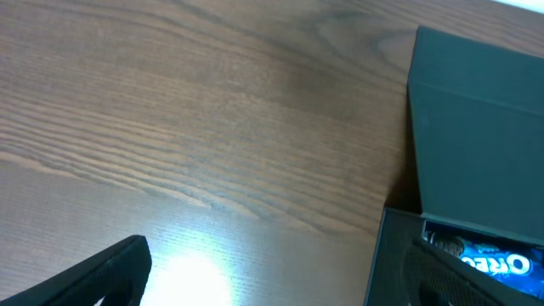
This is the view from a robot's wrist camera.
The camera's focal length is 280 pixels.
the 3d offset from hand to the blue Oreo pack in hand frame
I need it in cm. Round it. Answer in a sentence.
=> Move 27 cm right, 17 cm down and 15 cm forward.
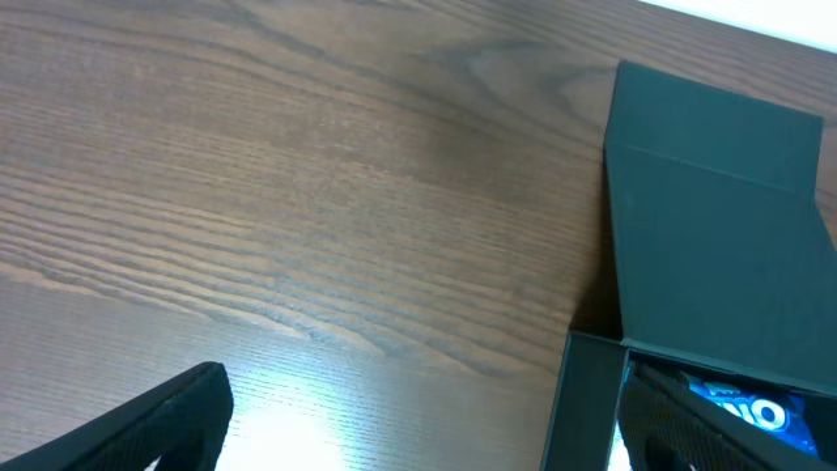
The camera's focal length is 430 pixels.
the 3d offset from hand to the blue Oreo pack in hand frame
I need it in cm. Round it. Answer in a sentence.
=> Move 26 cm right, 18 cm down and 15 cm forward.
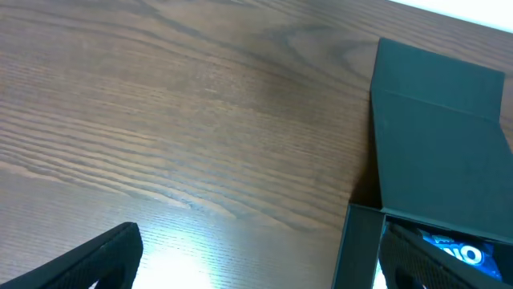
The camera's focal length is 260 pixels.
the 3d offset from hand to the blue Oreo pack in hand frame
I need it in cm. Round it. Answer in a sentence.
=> Move 26 cm right, 18 cm down and 15 cm forward.
